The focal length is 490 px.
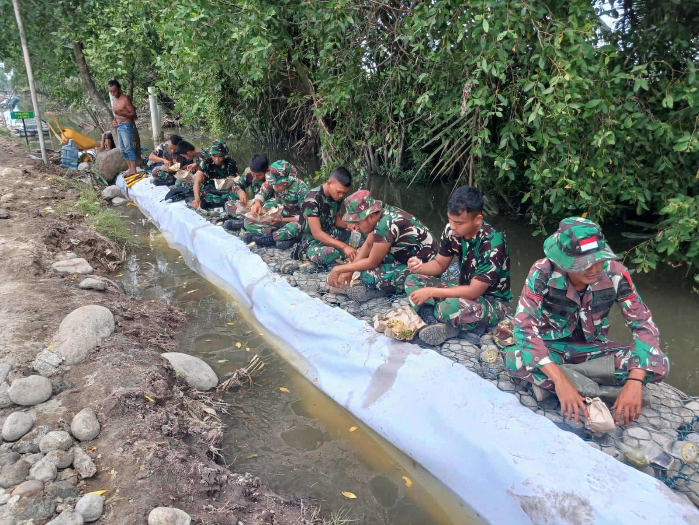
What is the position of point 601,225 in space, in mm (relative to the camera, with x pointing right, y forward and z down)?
(2904, 5613, -421)

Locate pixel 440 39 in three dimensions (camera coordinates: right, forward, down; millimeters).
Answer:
(827, 4441, -2035)

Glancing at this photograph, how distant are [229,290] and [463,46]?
3207 millimetres

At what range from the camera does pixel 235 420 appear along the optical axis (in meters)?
3.22

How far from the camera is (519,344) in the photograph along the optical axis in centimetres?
248

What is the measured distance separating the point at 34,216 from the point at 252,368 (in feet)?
13.9

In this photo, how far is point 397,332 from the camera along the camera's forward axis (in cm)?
318

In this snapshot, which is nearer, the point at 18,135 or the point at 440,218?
the point at 440,218

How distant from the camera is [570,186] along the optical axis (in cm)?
426

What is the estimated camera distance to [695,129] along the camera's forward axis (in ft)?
12.2

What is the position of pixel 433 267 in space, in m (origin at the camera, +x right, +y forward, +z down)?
(0.58, 3.40, 0.03)

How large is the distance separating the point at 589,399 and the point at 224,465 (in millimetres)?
1990

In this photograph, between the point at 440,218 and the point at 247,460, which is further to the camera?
the point at 440,218

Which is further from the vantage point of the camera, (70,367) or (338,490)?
(70,367)

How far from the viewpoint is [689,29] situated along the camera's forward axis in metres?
4.16

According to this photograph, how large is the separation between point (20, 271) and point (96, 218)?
2281 mm

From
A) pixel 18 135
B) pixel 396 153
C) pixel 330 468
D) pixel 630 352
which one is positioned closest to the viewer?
pixel 630 352

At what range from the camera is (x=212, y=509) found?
224cm

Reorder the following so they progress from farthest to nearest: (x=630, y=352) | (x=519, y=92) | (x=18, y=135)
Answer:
(x=18, y=135) > (x=519, y=92) > (x=630, y=352)

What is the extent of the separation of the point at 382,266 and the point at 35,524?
2.73 meters

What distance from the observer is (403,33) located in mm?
5109

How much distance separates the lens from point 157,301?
4.79 m

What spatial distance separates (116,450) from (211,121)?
1198 centimetres
